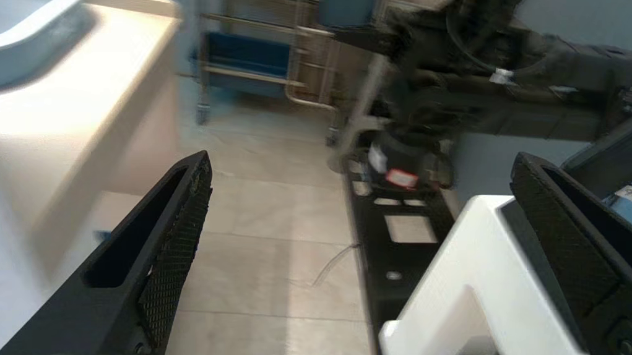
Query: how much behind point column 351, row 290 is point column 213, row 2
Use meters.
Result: 0.48
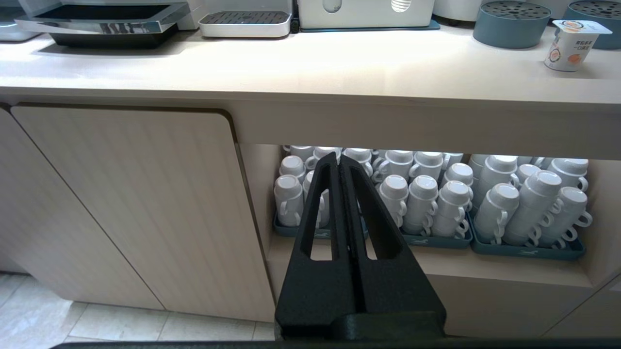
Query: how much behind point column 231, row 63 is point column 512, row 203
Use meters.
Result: 0.18
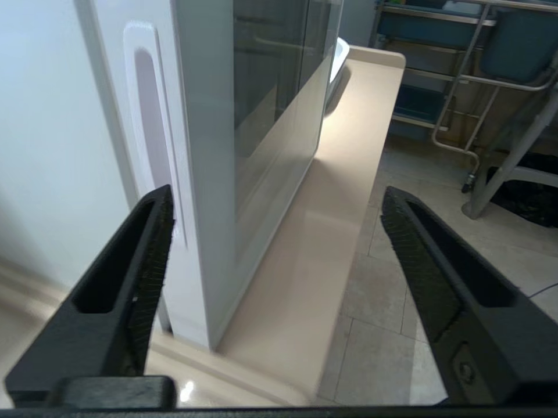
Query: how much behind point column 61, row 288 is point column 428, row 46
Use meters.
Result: 1.55
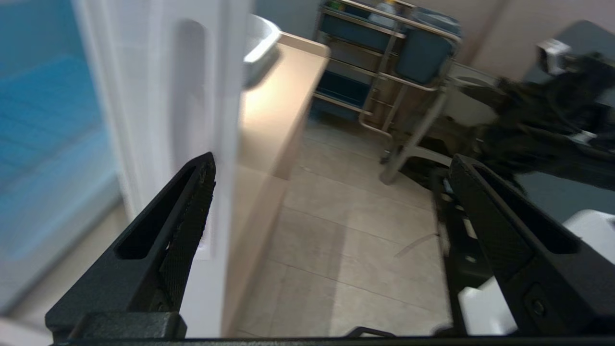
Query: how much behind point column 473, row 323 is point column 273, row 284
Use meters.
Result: 0.86
